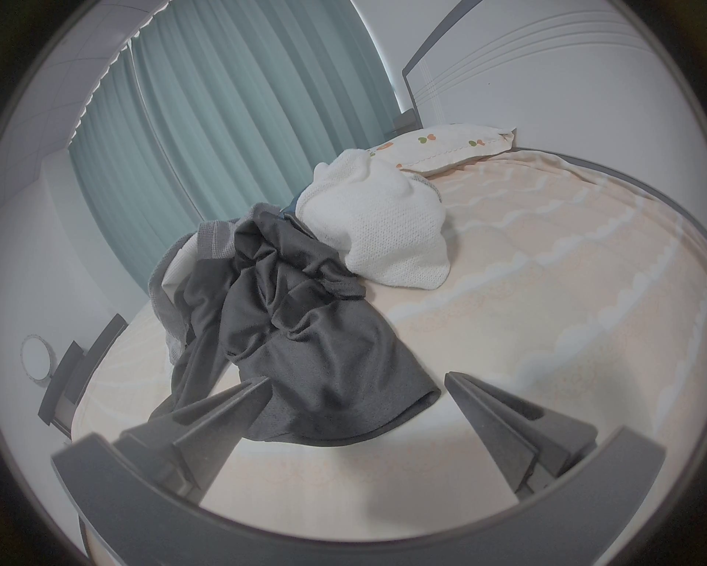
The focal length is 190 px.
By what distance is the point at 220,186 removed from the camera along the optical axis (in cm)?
119.9

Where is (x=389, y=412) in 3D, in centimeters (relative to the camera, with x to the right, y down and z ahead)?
(1.9, 6.7, 8.7)

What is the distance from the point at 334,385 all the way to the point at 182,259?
0.797 feet

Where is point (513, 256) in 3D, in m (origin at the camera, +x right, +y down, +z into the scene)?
(0.144, -0.024, 0.139)

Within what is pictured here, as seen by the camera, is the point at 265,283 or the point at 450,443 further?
the point at 265,283

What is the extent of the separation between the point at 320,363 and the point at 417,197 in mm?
152

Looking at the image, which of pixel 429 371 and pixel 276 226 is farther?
pixel 276 226

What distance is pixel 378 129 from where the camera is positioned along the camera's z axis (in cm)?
110.4

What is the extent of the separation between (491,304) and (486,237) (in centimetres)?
9.4

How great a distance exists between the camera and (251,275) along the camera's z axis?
0.667 ft

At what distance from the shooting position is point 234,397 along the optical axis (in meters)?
0.064

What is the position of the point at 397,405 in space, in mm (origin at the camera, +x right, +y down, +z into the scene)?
(23, 64, 88)

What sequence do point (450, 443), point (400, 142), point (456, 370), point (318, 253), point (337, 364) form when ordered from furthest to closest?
point (400, 142), point (318, 253), point (337, 364), point (456, 370), point (450, 443)

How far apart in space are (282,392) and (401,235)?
0.141 meters

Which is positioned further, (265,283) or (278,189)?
(278,189)

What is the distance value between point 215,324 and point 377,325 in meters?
0.182

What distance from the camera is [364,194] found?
160mm

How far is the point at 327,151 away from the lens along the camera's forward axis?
1146 millimetres

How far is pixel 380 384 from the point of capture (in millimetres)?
99

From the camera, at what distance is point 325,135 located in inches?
42.47

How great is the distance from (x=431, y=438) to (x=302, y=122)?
152.1cm

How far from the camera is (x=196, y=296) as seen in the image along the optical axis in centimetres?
18.1

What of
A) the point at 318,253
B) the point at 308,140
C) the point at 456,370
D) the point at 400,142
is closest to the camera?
the point at 456,370
